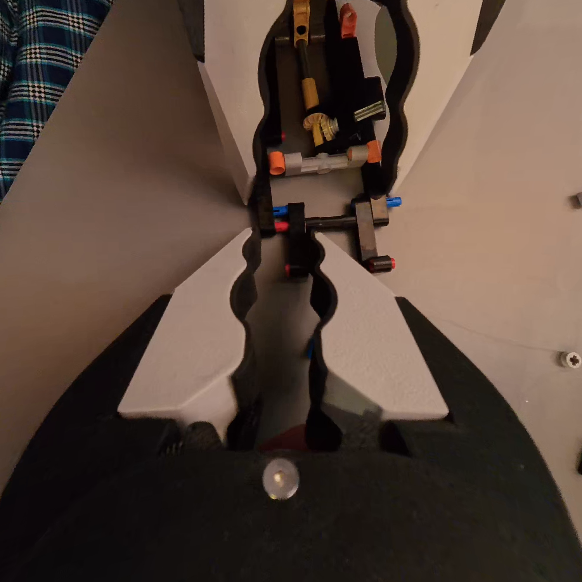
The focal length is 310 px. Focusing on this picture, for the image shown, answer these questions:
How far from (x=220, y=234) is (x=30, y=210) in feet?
0.302

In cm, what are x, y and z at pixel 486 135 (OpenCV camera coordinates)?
(10.7, -8.6, 16.6)

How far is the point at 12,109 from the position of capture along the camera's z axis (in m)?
0.149

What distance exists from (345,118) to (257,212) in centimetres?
6.5

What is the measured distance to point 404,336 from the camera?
0.269 ft

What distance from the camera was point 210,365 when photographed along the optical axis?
0.241 ft

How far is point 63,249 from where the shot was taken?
0.146 metres

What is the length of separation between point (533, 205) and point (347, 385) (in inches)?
6.43

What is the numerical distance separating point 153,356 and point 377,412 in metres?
0.052

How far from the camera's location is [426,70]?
0.341ft

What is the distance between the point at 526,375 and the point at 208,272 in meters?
0.157

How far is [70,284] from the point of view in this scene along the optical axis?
5.70 inches

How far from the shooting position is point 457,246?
160 millimetres

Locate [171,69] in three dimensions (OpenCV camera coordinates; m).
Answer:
(-0.065, -0.120, 0.157)

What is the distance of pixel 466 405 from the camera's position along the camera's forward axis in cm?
6.8

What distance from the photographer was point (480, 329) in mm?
157

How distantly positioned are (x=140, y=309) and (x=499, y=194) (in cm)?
19.2

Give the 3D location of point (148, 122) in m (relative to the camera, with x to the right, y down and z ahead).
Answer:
(-0.074, -0.088, 0.154)
